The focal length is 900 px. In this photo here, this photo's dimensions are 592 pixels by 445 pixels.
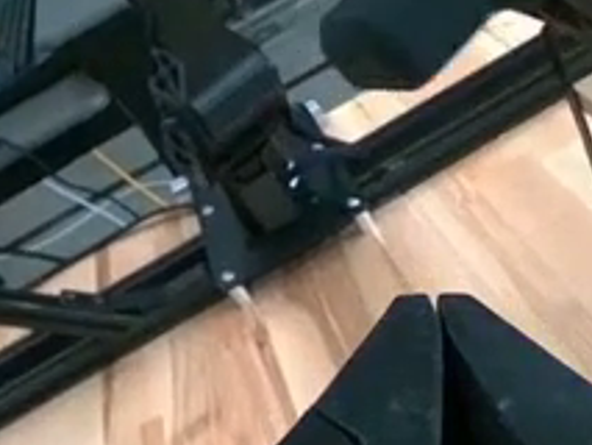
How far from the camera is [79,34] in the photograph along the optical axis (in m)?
0.965

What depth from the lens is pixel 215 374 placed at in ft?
2.054

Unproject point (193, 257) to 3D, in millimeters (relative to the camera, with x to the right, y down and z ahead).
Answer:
(-79, 27, 719)

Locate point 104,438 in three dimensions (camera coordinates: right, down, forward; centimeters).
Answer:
(-12.8, 14.5, 62.7)

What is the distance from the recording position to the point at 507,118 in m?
0.677

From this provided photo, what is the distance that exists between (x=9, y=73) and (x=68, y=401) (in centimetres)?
52.7

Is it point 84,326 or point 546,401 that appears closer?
point 546,401

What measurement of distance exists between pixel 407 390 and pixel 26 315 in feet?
2.014

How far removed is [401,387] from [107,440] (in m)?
0.580

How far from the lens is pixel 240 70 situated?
1.943 ft

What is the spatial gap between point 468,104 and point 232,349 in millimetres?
265

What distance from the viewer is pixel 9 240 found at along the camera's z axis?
1.018m

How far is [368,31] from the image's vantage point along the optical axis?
1.016 ft

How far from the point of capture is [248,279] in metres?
0.670

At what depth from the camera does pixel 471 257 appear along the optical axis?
58.7cm

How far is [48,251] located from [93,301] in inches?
9.14

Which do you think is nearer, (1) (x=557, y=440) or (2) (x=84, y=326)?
(1) (x=557, y=440)

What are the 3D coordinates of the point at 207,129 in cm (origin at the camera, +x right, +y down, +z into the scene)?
(-5.7, -6.2, 60.2)

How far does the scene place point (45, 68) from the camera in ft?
3.459

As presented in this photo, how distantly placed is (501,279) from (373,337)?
481 mm
